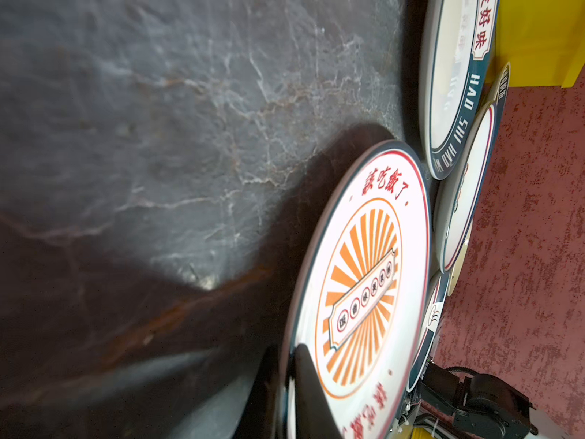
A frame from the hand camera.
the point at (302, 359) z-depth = 8.2 cm
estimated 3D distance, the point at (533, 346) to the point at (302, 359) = 81.9 cm
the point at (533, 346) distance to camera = 60.9 cm
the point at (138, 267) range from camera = 5.8 cm
